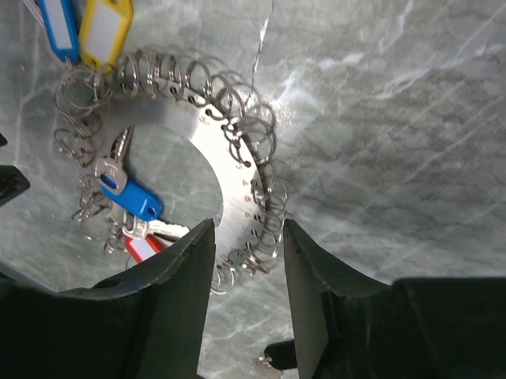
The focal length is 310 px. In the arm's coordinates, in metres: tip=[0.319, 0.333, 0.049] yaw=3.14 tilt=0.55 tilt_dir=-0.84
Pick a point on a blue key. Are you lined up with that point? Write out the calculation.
Blue key: at (141, 203)
Spot straight below the gripper: (272, 195)
Gap right in the picture ≈ -0.091 m
Gap up in the picture ≈ -0.020 m
Picture right, in the arm's axes = (cos(yaw), sin(yaw)) = (cos(3.14), sin(3.14)) = (-1.000, 0.002)
Picture up, in the arm's axes = (-sin(yaw), cos(yaw)) = (-0.002, -1.000)
Move = gap right × picture right + gap up × picture up = -0.091 × (-1.000, 0.002) + (-0.020) × (-0.002, -1.000) = (0.091, 0.020) m
Goal = tip + move = (0.319, 0.333) + (0.091, 0.020) = (0.410, 0.353) m
Distance to move = √(0.091² + 0.020²) = 0.093 m
Lined up (within 0.02 m)? 0.093 ≥ 0.02, so no
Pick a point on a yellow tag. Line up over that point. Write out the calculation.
Yellow tag: at (107, 17)
Spot straight below the gripper: (272, 195)
Gap right in the picture ≈ -0.089 m
Gap up in the picture ≈ 0.091 m
Picture right, in the arm's axes = (cos(yaw), sin(yaw)) = (cos(3.14), sin(3.14)) = (-1.000, 0.002)
Picture up, in the arm's axes = (-sin(yaw), cos(yaw)) = (-0.002, -1.000)
Move = gap right × picture right + gap up × picture up = -0.089 × (-1.000, 0.002) + 0.091 × (-0.002, -1.000) = (0.089, -0.091) m
Goal = tip + move = (0.319, 0.333) + (0.089, -0.091) = (0.408, 0.242) m
Distance to move = √(0.089² + (-0.091)²) = 0.127 m
Lined up before the move (within 0.02 m)? 0.127 ≥ 0.02, so no
